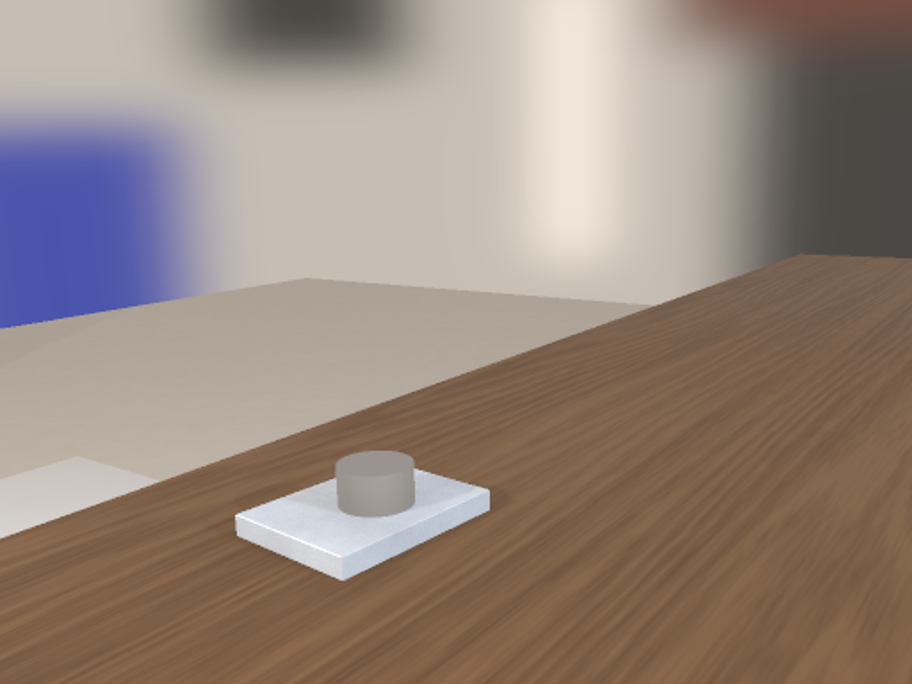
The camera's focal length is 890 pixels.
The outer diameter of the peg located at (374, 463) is 3.4 cm.
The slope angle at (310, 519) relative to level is 0°.
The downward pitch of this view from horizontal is 12°.
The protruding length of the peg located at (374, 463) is 1.8 cm.
